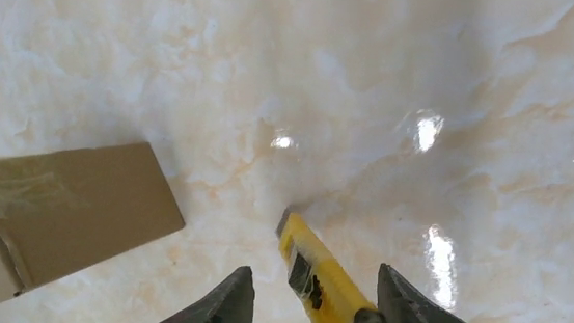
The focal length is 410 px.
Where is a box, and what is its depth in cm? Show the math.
Pixel: (77, 207)
Edge pixels: (46, 154), (91, 264)
Span in the image = sqrt((91 - 46)**2 + (264 - 154)**2) = 119 px
Real span ~ 5.8 cm
Depth = focal length * real span / span in the image = 410 * 5.8 / 119 = 20.0 cm
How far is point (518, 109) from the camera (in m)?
0.168
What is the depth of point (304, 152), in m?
0.215
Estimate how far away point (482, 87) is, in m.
0.172
